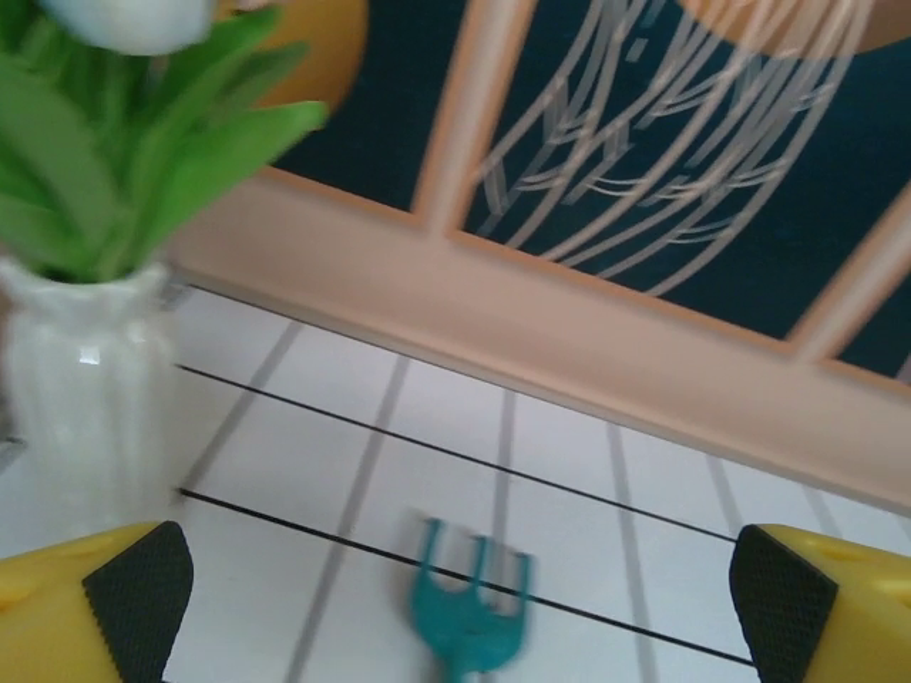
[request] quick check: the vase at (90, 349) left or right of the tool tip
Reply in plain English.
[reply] Left, I think.
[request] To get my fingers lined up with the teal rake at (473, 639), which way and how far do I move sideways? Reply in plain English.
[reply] I'd say 9mm right.
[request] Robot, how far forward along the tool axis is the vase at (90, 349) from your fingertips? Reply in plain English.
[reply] About 108mm along the axis.
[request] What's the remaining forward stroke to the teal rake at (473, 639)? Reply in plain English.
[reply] Estimated 127mm.
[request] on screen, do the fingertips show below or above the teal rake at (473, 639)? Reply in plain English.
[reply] The fingertips appear above the teal rake at (473, 639) in the frame.
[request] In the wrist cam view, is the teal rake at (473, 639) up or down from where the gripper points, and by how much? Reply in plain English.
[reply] You need 198mm down.
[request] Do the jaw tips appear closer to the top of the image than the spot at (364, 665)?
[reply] Yes.
